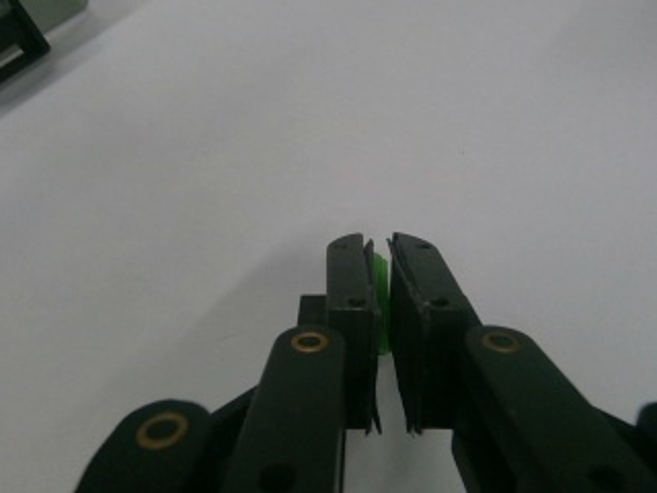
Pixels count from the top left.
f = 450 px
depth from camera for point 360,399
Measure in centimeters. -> 7.5 cm
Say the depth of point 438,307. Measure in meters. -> 0.074 m
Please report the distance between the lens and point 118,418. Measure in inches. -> 4.0 in
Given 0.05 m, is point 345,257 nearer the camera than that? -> No
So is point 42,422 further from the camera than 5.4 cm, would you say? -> Yes
